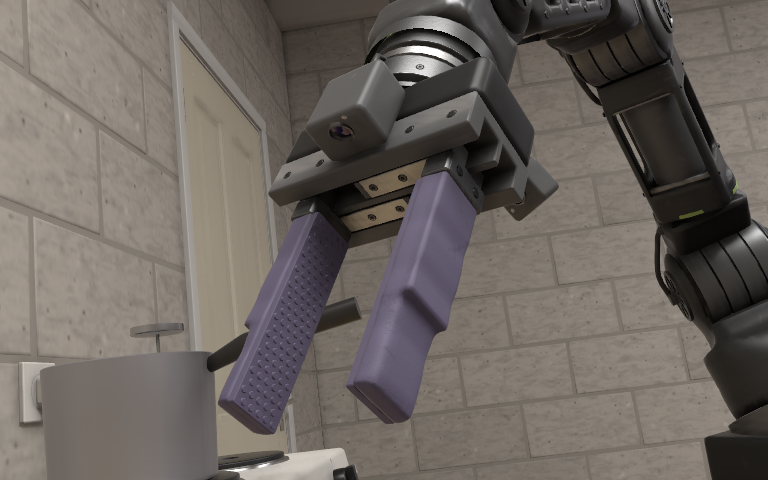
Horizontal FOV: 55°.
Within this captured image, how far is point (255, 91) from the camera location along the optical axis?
2.712 metres

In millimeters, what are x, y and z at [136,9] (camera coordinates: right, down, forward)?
(-560, -521, 1655)

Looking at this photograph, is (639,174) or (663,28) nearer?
(663,28)

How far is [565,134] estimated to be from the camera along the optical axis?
317.2 centimetres

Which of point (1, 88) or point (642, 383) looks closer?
point (1, 88)

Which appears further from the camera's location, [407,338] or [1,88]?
[1,88]

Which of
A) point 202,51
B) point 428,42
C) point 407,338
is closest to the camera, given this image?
point 407,338

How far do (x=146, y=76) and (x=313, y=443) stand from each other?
1.684m

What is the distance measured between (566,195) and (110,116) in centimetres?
213.9

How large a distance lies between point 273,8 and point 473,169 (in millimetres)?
3106

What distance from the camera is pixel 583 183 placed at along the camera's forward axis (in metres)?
3.124

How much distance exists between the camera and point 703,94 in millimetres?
3138

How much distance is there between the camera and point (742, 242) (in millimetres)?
768

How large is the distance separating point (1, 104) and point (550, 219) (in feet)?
7.881

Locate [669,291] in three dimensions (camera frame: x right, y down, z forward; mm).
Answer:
(320, 58, 821)

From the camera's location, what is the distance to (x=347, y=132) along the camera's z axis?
30.7 cm

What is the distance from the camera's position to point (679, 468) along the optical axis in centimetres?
287.4

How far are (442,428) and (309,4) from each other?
74.82 inches

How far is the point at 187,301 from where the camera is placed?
1.708 metres

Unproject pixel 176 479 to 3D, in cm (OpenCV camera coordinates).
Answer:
(-17.1, 19.7, 60.1)

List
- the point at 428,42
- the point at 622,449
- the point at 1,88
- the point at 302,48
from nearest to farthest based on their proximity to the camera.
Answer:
the point at 428,42 → the point at 1,88 → the point at 622,449 → the point at 302,48

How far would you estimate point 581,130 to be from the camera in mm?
3168

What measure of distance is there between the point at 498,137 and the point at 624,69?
1.483ft
